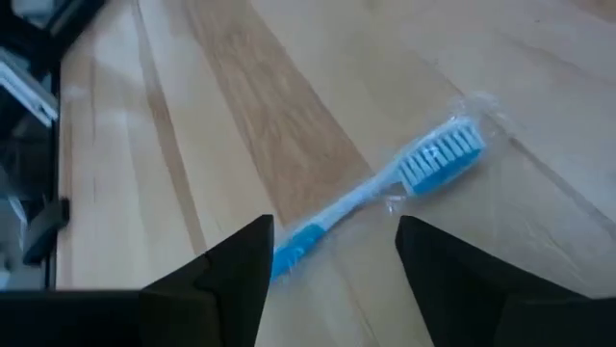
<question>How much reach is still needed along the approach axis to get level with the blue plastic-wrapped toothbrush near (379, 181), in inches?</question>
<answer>0.6 inches.</answer>
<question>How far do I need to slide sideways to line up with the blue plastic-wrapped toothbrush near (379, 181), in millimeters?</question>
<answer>It comes to 17 millimeters to the right.</answer>
